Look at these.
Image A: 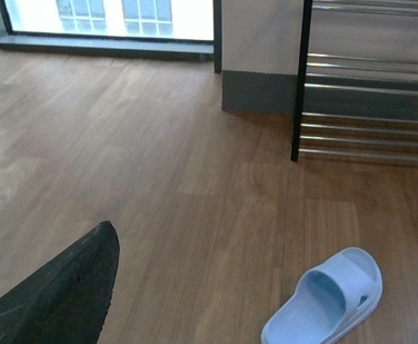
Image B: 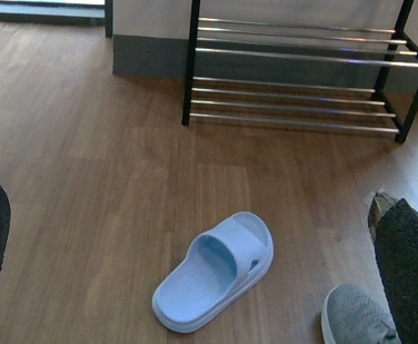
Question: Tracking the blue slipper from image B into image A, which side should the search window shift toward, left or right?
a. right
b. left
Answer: a

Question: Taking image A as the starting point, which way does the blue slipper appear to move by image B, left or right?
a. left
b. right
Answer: a

